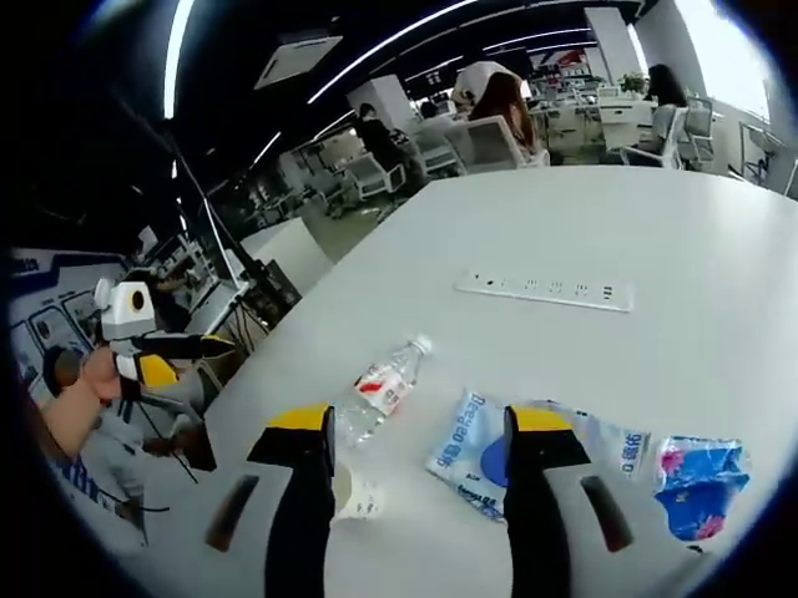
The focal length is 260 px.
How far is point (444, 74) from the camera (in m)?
2.50
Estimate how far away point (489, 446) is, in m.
0.23
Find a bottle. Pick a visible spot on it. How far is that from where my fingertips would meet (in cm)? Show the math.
Where the fingertips would meet: pixel (436, 396), depth: about 12.8 cm
Bottle: pixel (387, 383), depth: about 30.1 cm
Ahead = object depth - fingertip depth = 30.1 - 12.8 = 17.3 cm
Right of the fingertips: about -4.4 cm
Down from the fingertips: about 5.7 cm
Straight-line distance = sqrt(ahead^2 + right^2 + down^2) = sqrt(17.3^2 + (-4.4)^2 + 5.7^2) = 18.7 cm
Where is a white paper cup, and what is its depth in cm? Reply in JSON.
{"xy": [358, 497], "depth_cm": 18.1}
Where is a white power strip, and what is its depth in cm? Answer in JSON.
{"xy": [611, 295], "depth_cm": 30.0}
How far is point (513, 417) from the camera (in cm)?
9.1
